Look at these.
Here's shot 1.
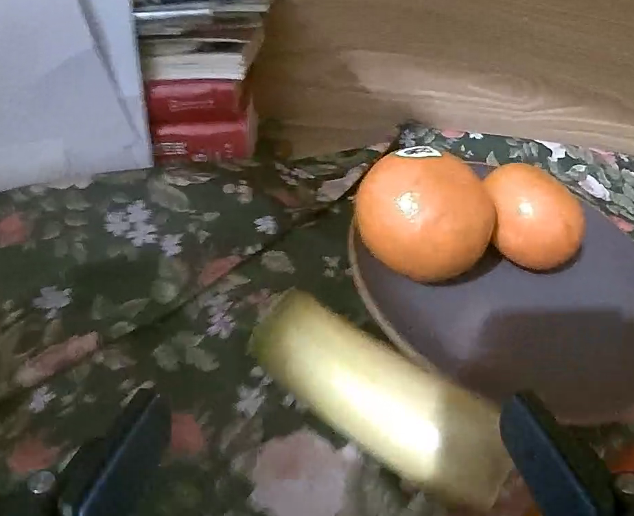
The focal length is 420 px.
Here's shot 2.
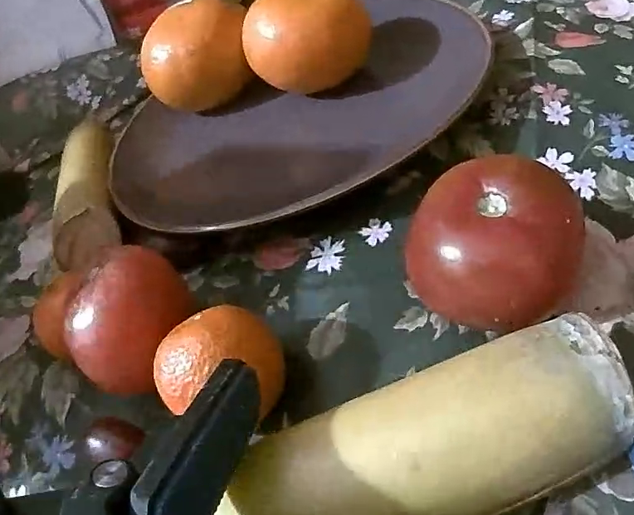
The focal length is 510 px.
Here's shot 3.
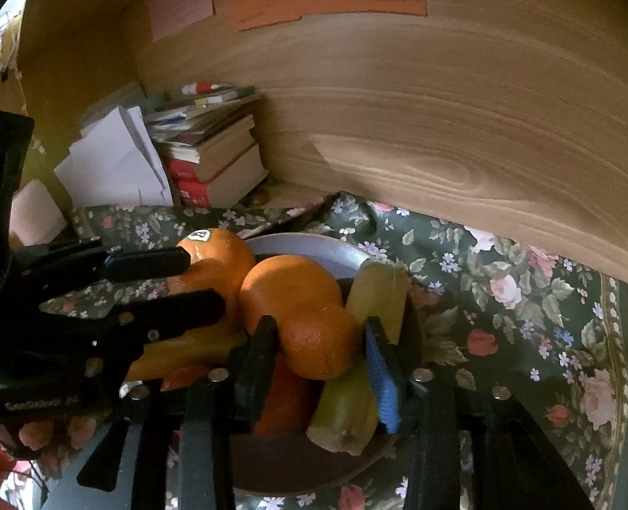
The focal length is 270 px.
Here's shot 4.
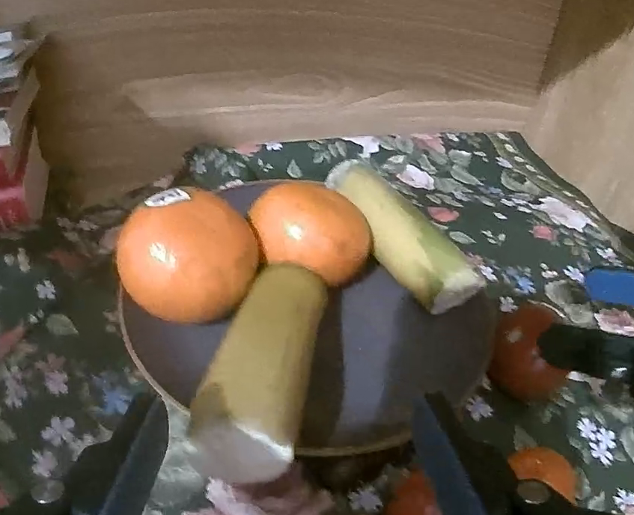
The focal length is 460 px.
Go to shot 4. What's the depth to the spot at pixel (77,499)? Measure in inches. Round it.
3 inches.
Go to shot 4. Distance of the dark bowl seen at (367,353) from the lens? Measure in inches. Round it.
9 inches.
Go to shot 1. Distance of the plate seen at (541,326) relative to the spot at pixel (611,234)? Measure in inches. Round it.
4 inches.
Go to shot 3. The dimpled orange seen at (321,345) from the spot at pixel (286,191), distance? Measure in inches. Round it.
10 inches.
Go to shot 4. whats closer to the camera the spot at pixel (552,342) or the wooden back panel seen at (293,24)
The spot at pixel (552,342).
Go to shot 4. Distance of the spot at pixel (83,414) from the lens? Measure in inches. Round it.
7 inches.
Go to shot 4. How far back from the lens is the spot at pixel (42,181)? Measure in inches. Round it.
12 inches.
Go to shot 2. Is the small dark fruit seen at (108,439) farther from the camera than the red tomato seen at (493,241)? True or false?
True.
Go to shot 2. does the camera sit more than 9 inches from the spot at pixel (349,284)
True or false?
False.
